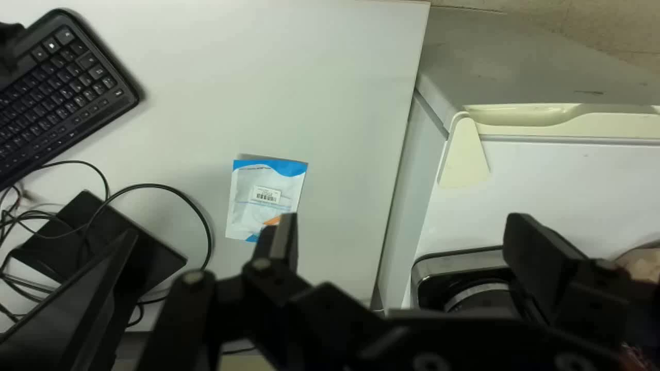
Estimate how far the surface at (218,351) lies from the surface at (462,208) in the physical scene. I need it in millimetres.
533 millimetres
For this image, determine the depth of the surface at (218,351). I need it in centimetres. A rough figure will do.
11 centimetres
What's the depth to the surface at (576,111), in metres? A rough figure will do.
0.52 metres
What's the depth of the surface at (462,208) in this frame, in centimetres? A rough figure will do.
59 centimetres
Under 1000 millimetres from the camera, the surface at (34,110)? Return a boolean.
True
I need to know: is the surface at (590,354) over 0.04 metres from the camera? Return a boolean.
True
